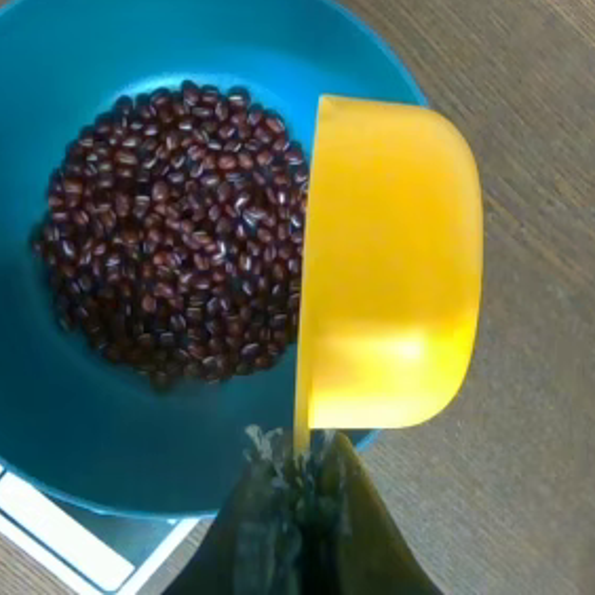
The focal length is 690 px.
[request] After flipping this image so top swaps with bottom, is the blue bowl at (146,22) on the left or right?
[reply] Left.
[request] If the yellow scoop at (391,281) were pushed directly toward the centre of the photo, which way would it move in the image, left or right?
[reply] Left.
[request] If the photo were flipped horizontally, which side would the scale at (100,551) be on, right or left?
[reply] Right.
